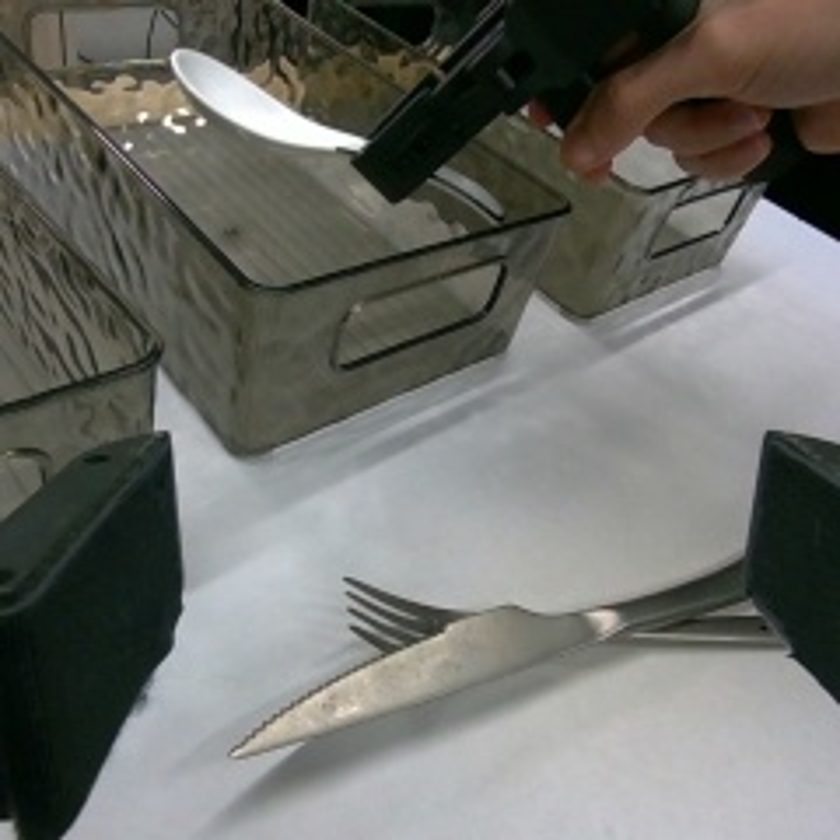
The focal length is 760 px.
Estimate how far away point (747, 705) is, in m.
0.25
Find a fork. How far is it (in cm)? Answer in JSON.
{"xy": [397, 621], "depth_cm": 23.9}
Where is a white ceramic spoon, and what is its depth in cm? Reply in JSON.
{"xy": [222, 92], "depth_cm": 27.7}
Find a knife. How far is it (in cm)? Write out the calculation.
Location: (505, 638)
Edges: (475, 618), (494, 678)
Size in the image = sqrt((494 - 475)^2 + (678 - 618)^2) = 63 px
Real size: about 1.8 cm
Depth = focal length * real size / size in the image = 760 * 1.8 / 63 = 21.7 cm
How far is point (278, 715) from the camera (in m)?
0.20
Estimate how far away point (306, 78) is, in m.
0.41
